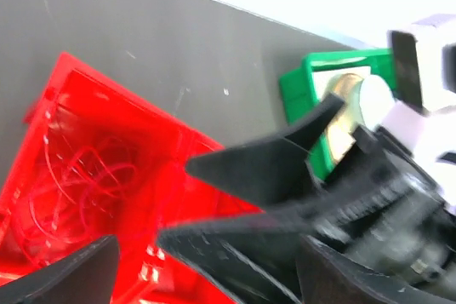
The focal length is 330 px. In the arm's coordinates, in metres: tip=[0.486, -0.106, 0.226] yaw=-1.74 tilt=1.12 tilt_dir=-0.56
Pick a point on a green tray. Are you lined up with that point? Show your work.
Green tray: at (299, 97)
Going straight down, the gripper lands at: (174, 242)
Error right in the picture ≈ 0.298 m
Error up in the picture ≈ 0.203 m
Picture right, in the arm's axes = (cos(yaw), sin(yaw)) = (cos(-1.74), sin(-1.74)) = (-0.168, -0.986)
Picture up, in the arm's axes = (-sin(yaw), cos(yaw)) = (0.986, -0.168)
Move = error right · picture right + error up · picture up = 0.298 · (-0.168, -0.986) + 0.203 · (0.986, -0.168) = (0.150, -0.328) m
New position = tip + move = (0.486, -0.106) + (0.150, -0.328) = (0.636, -0.434) m
Length of the move = √(0.150² + (-0.328)²) = 0.361 m
Lined up (within 0.02 m)? 0.361 ≥ 0.02, so no
